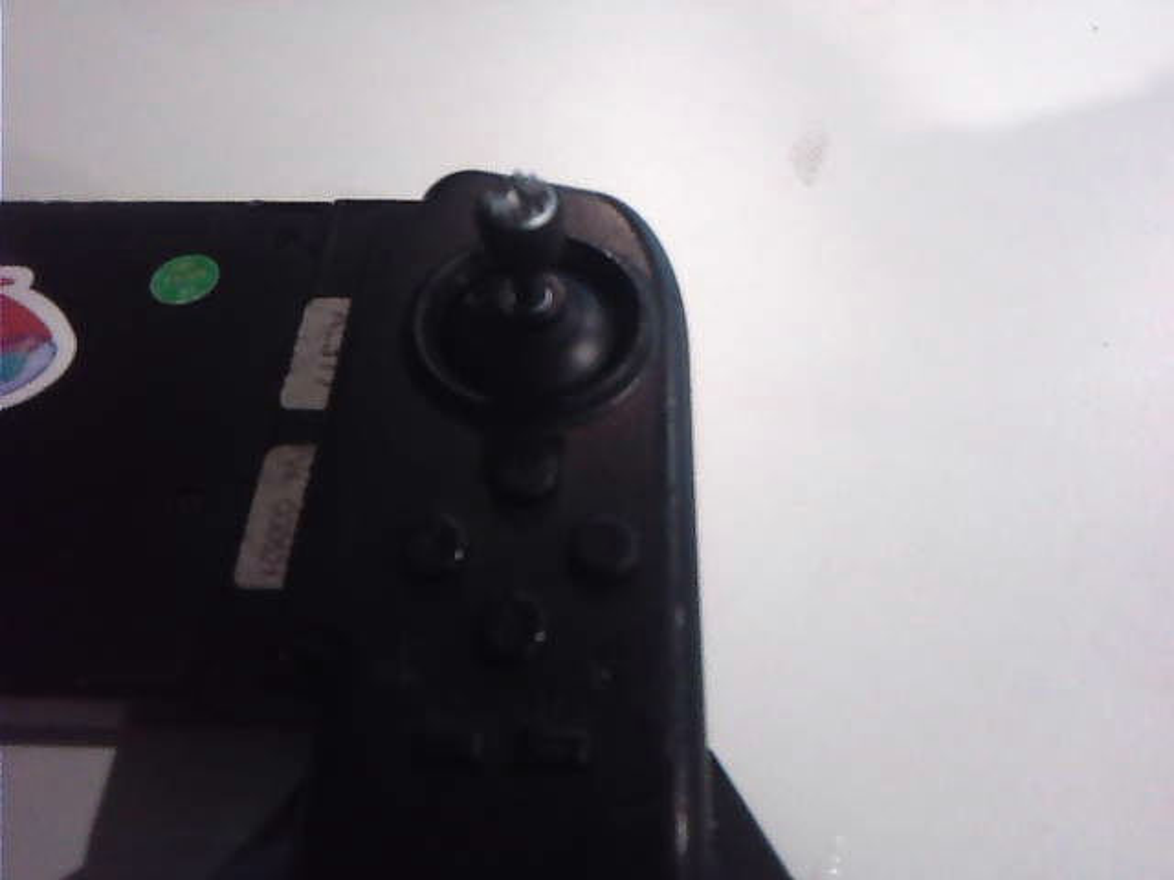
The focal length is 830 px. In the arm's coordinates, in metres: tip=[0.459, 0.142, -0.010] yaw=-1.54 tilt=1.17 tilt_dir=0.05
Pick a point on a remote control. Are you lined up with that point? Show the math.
Remote control: pixel (349, 472)
Going straight down, the gripper lands at: (519, 761)
Offset right in the image ≈ -0.019 m
Offset up in the image ≈ 0.027 m
Image right, in the arm's axes = (cos(yaw), sin(yaw)) = (cos(-1.54), sin(-1.54)) = (0.031, -1.000)
Image up, in the arm's axes = (-sin(yaw), cos(yaw)) = (1.000, 0.031)
Move = offset right × image right + offset up × image up = -0.019 × (0.031, -1.000) + 0.027 × (1.000, 0.031) = (0.026, 0.020) m
New position = tip + move = (0.459, 0.142) + (0.026, 0.020) = (0.485, 0.162) m
Length of the move = √(0.026² + 0.020²) = 0.033 m
Lined up (within 0.02 m)? 0.033 ≥ 0.02, so no
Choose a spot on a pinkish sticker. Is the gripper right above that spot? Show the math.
Pinkish sticker: pixel (39, 343)
Going straight down, the gripper lands at: (519, 761)
Offset right in the image ≈ -0.071 m
Offset up in the image ≈ 0.053 m
Image right, in the arm's axes = (cos(yaw), sin(yaw)) = (cos(-1.54), sin(-1.54)) = (0.031, -1.000)
Image up, in the arm's axes = (-sin(yaw), cos(yaw)) = (1.000, 0.031)
Move = offset right × image right + offset up × image up = -0.071 × (0.031, -1.000) + 0.053 × (1.000, 0.031) = (0.051, 0.073) m
New position = tip + move = (0.459, 0.142) + (0.051, 0.073) = (0.510, 0.215) m
Length of the move = √(0.051² + 0.073²) = 0.089 m
Lined up (within 0.02 m)? 0.089 ≥ 0.02, so no
